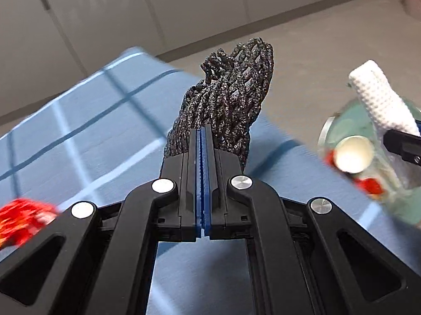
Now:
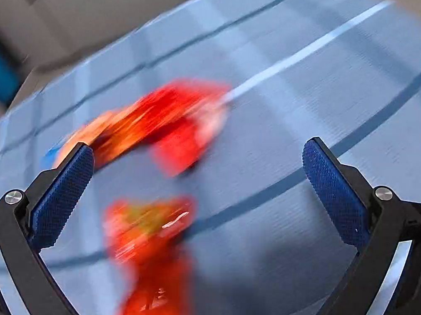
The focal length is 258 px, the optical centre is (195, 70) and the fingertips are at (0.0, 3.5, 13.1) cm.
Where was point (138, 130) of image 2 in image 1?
[2, 232]
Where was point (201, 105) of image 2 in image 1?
[39, 217]
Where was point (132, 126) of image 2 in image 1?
out of view
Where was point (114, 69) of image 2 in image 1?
out of view
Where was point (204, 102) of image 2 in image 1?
[41, 215]
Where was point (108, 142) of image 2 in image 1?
out of view
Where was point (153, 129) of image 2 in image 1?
[11, 233]
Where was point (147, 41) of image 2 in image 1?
[13, 147]
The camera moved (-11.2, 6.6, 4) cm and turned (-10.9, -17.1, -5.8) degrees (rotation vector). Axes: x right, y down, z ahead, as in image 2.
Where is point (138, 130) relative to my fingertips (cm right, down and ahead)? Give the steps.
Same point in image 1: (2, 232)
Lens distortion: too large to triangulate
Depth by eye ≈ 22.6 cm
Right of the camera ≈ -5.2 cm
Down from the camera ≈ 5.4 cm
Offset = (right, down, depth) - fingertips = (-5.2, 5.4, 22.6) - (0.0, 3.5, 13.1) = (-5.2, 1.9, 9.5) cm
Between the fingers? no
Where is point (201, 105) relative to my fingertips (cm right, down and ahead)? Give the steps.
Same point in image 1: (39, 217)
Lens distortion: too large to triangulate
Depth by eye ≈ 22.4 cm
Right of the camera = (x - centre x) × depth / focal length = (201 - 195) × 22.4 / 258 = 0.5 cm
Down from the camera = (y - centre y) × depth / focal length = (105 - 70) × 22.4 / 258 = 3.0 cm
Offset = (right, down, depth) - fingertips = (0.5, 3.0, 22.4) - (0.0, 3.5, 13.1) = (0.5, -0.5, 9.3) cm
Between the fingers? no
